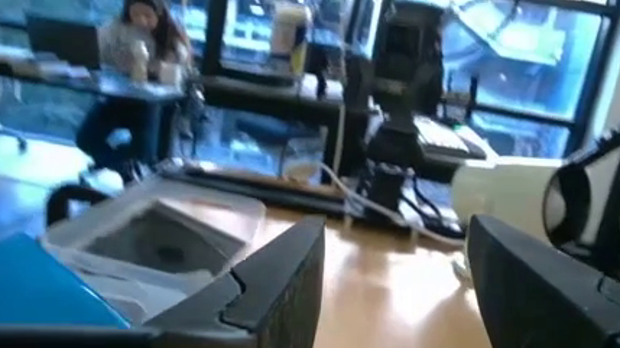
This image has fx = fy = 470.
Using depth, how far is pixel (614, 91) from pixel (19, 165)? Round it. The distance is about 3.9 m.
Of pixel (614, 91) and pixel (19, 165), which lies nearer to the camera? Pixel (614, 91) is the nearer one.
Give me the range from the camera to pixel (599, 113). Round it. I'd say 2.9 m.
